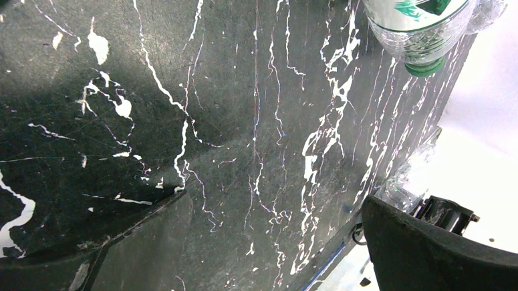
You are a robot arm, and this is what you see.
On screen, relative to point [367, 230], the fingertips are higher.
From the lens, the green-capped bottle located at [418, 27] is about 0.160 metres away.
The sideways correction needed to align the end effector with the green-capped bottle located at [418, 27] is 0.080 metres to the right.
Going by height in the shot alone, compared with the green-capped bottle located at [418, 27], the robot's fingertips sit lower.
